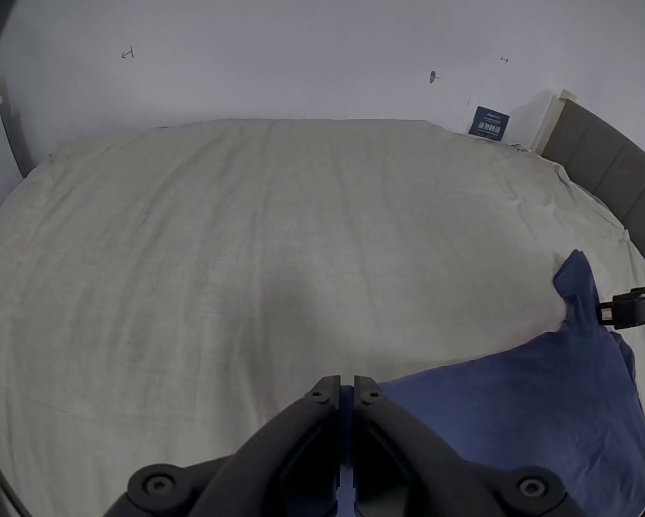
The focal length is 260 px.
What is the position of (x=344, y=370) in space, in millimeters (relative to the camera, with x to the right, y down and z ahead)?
(20, 111, 245)

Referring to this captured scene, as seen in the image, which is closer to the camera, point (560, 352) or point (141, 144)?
point (560, 352)

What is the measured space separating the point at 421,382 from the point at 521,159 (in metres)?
0.91

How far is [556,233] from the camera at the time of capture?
435 mm

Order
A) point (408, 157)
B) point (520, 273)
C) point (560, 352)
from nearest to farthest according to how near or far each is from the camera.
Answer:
point (560, 352) → point (520, 273) → point (408, 157)

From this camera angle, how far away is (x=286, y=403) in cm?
22.0

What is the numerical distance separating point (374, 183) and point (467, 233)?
19.3 centimetres

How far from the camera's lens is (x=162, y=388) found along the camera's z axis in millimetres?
213

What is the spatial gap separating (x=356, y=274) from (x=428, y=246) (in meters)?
0.13

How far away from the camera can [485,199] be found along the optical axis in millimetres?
485

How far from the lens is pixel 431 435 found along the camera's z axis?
0.06 metres

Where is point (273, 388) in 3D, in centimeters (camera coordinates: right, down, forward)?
(-4.9, 12.2, 22.8)

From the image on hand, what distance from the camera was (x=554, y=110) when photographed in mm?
693

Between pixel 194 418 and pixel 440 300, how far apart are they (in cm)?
30.7

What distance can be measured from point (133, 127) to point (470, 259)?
1.05 meters

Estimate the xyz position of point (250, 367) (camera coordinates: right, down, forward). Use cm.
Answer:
(-7.3, 10.6, 23.9)

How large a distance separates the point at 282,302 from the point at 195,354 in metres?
0.11

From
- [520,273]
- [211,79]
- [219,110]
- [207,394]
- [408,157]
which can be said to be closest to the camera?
[207,394]

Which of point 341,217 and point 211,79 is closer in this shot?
point 341,217

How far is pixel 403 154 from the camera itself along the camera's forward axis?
0.58 meters

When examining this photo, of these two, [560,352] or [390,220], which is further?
[390,220]

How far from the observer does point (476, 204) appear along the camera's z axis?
1.538 feet

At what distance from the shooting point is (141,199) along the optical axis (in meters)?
0.40
